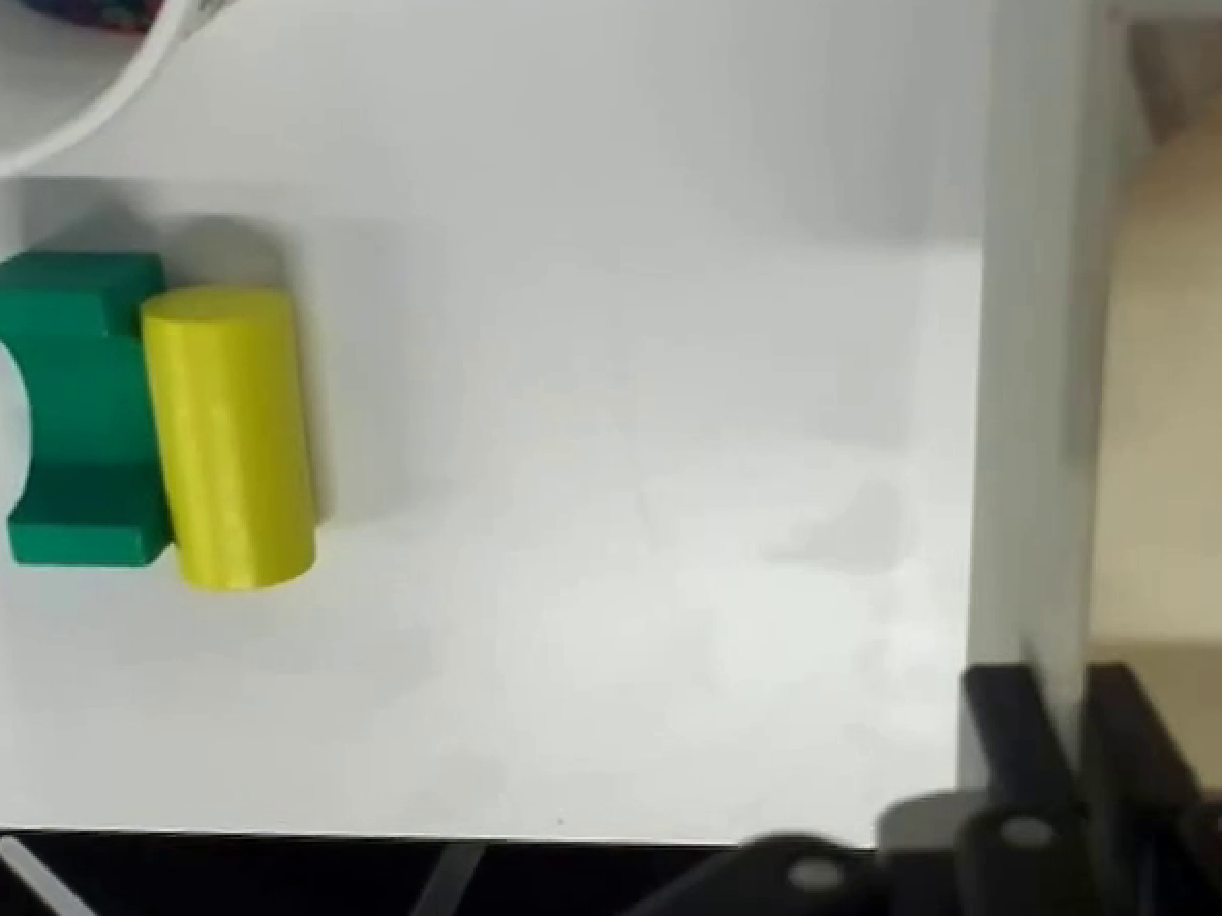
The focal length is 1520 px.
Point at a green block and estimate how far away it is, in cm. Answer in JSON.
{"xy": [87, 431], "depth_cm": 32.3}
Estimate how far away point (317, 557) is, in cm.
35.3
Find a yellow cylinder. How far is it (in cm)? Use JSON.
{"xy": [230, 439], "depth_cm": 31.0}
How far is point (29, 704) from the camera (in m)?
0.37
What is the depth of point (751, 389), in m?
0.34
